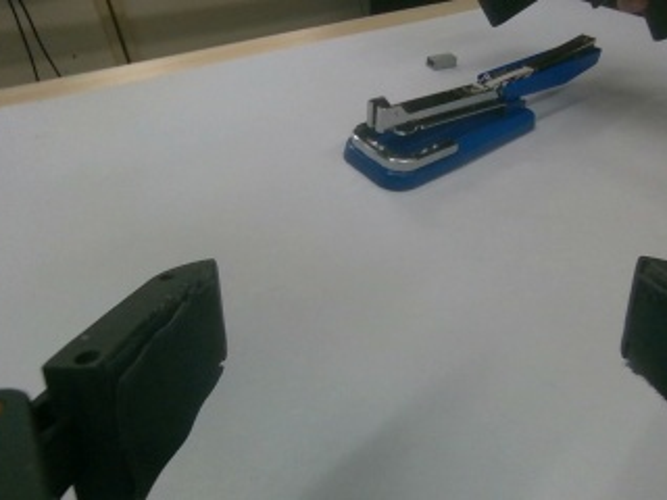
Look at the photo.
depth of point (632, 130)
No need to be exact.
~12 inches
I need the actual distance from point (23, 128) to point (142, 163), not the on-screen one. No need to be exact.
~4 inches
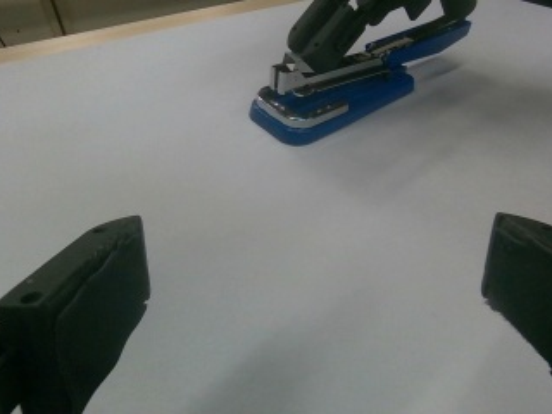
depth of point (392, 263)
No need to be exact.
~7 inches
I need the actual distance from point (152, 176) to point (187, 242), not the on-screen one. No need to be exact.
~2 inches
